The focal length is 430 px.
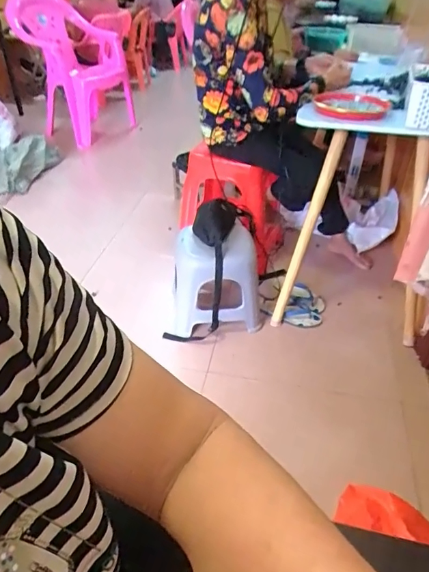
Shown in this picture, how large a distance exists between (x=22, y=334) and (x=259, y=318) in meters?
1.45

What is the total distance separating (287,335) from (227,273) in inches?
13.83

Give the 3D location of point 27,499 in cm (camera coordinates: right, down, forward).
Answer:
(-9.1, 10.4, 20.8)

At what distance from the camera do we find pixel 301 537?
243 millimetres

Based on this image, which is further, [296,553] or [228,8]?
[228,8]

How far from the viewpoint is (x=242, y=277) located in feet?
4.72

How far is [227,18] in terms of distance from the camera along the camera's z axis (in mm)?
1192

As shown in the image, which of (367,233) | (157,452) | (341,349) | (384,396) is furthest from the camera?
(367,233)

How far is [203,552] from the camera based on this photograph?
0.26 m

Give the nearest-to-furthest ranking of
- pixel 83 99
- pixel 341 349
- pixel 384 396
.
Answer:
pixel 384 396 < pixel 341 349 < pixel 83 99

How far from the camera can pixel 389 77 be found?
1.47m

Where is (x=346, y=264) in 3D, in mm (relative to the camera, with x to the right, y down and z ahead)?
(615, -100, 1983)

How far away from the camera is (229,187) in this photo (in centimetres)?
201.9

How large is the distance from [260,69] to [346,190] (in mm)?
1366

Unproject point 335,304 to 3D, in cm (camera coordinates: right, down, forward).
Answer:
(47.5, 7.4, 166.9)

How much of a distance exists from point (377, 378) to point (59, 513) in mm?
1365

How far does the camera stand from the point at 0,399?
8.03 inches

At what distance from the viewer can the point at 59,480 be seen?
21.4 cm

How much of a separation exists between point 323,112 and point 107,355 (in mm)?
1143

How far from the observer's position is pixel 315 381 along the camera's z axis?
1.44 metres

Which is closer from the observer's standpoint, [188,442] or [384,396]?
[188,442]

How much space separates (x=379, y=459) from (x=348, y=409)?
0.538 feet

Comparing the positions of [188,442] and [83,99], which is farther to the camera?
[83,99]
